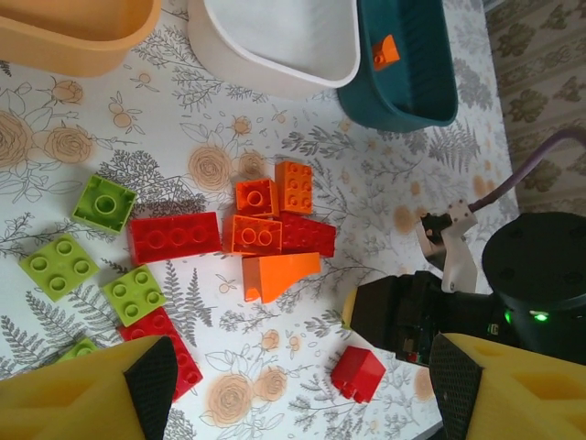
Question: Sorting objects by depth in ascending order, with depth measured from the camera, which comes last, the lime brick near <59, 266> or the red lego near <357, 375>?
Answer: The red lego

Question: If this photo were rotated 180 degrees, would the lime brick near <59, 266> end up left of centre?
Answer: No

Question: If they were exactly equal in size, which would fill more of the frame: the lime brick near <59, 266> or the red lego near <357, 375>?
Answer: The lime brick

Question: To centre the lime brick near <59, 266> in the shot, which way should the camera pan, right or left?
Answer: Left

